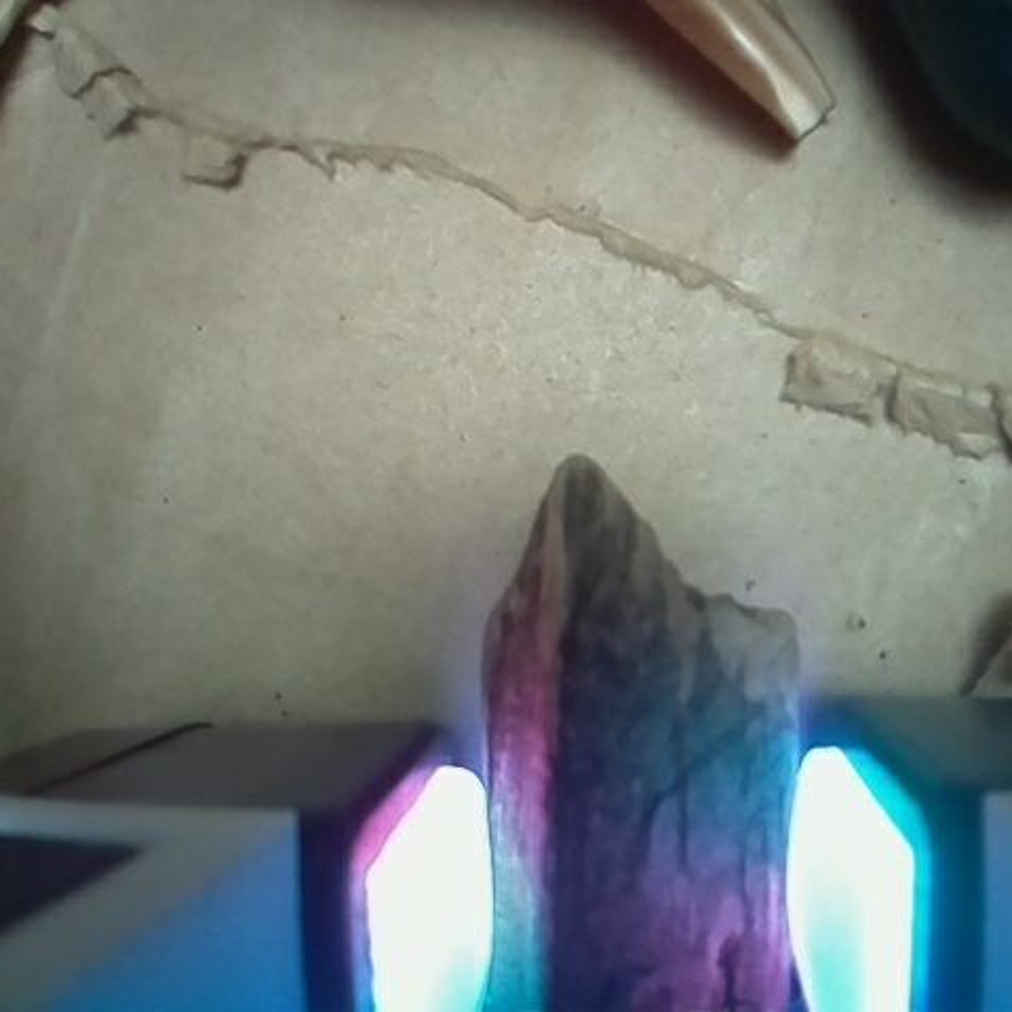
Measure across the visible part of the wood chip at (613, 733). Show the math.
Actual span ≈ 2.8 cm
Edges: (485, 733), (800, 733)
Apparent span = 800 - 485 = 315 px
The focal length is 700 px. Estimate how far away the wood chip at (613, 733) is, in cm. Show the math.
Depth = focal length * actual span / apparent span = 700 * 2.8 / 315 = 6.2 cm
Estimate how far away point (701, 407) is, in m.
0.062
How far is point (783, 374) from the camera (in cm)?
6.2
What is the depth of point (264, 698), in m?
0.061
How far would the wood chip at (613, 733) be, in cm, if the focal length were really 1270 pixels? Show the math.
Depth = focal length * actual span / apparent span = 1270 * 2.8 / 315 = 11.3 cm
